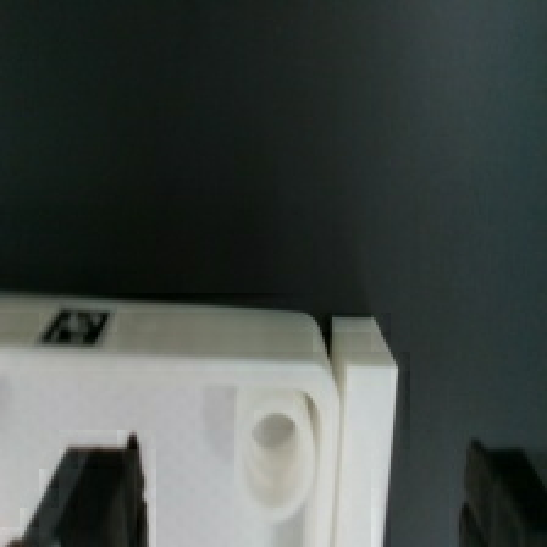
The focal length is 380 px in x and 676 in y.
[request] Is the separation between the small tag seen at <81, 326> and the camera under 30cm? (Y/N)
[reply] Y
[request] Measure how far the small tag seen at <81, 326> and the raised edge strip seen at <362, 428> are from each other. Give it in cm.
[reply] 11.7cm
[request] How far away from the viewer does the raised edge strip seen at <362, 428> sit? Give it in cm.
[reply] 16.3cm
